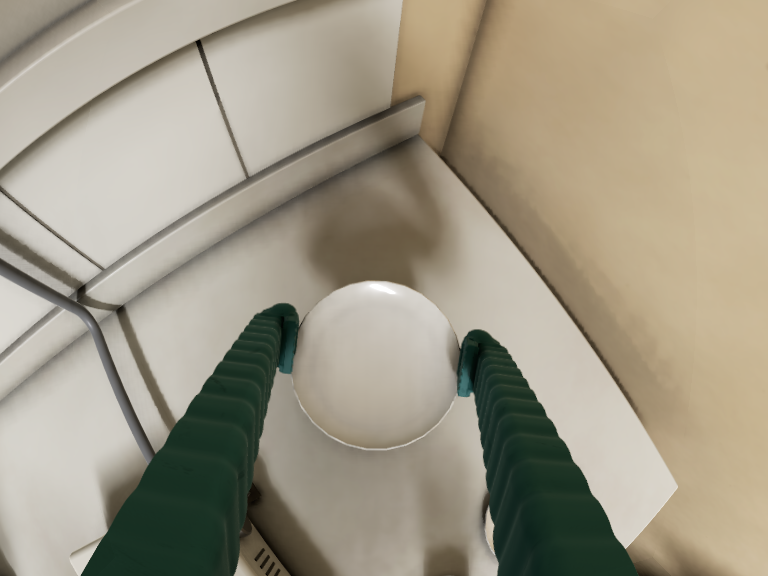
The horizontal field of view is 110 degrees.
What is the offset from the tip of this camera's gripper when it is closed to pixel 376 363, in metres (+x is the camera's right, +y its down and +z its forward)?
(-0.002, 0.012, 0.005)

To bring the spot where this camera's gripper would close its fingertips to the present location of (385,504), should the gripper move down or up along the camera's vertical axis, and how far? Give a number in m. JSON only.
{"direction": "down", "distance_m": 0.187}

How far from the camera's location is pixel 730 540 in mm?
412

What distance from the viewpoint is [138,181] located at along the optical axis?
317 mm

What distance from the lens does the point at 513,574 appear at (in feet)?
0.250

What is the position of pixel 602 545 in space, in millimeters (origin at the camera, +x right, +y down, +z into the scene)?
(47, 56, 65)

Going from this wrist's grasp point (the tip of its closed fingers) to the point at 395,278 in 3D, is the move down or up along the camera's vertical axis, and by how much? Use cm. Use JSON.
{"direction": "up", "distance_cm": 5.7}

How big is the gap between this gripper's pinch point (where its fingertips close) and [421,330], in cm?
3.9

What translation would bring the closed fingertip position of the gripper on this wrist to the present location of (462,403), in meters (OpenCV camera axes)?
(0.092, 0.083, 0.128)

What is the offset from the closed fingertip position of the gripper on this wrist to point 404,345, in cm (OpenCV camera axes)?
(2.0, -0.1, 1.1)

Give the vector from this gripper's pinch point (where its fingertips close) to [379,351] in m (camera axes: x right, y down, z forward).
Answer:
(0.001, 0.003, 0.008)

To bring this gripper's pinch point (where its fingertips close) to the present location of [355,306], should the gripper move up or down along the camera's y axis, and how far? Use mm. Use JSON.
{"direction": "up", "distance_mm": 31}

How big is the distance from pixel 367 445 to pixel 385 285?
0.125 meters

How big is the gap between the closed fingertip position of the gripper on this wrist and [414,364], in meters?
0.032

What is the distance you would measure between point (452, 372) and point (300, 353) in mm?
118

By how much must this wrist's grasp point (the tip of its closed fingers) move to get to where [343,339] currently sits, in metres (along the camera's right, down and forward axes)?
(-0.028, -0.006, 0.010)

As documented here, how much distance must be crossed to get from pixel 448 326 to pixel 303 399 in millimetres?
125

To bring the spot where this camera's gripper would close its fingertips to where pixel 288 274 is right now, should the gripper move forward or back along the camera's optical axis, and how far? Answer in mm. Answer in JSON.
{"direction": "forward", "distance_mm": 164}

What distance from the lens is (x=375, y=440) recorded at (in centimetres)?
28.0

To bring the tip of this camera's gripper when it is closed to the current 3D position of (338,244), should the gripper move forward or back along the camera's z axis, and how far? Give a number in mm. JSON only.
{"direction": "forward", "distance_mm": 181}
